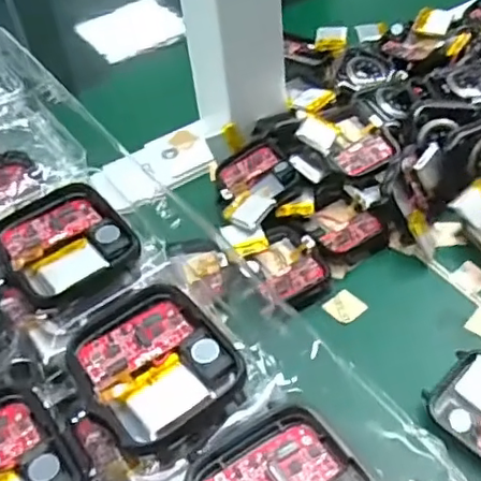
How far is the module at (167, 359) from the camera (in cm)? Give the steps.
Edges: (89, 413), (209, 315)
Actual span ≈ 4.1 cm
Span in the image = sqrt((209 - 89)^2 + (413 - 315)^2) = 155 px
Focal length ≈ 650 px
Distance from the camera = focal length * actual span / span in the image = 650 * 4.1 / 155 = 17.2 cm
